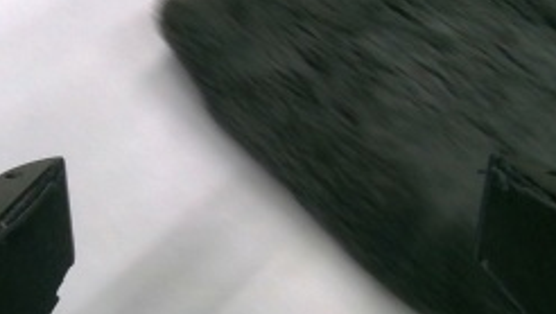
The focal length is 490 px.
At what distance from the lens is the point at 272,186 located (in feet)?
0.54

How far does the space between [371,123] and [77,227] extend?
0.10 metres

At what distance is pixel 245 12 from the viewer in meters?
0.17

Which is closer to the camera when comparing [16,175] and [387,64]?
[16,175]

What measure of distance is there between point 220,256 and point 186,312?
20 millimetres

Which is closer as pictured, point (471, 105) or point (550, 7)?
point (471, 105)

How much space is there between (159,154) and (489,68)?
0.12m

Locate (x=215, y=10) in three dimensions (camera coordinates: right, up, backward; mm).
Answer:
(-22, 51, -168)

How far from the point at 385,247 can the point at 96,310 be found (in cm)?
8.9

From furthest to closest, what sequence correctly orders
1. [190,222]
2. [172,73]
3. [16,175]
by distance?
[172,73] > [190,222] > [16,175]

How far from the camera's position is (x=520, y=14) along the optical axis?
7.57 inches

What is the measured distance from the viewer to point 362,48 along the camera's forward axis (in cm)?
17.1

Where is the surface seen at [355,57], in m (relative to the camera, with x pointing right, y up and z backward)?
(0.026, 0.034, -0.169)

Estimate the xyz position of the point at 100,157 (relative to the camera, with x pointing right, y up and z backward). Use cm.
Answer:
(-5.9, 0.0, -15.7)

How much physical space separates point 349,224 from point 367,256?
0.44 inches

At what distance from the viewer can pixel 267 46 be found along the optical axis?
0.17m

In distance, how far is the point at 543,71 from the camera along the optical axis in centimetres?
18.4

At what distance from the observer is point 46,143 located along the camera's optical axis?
0.508 feet

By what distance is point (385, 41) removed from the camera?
0.570 feet

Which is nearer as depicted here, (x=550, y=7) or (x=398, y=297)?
(x=398, y=297)

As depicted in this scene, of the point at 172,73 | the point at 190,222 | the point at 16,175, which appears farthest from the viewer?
the point at 172,73

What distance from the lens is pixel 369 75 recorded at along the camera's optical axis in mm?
167

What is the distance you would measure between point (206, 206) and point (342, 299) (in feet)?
0.17
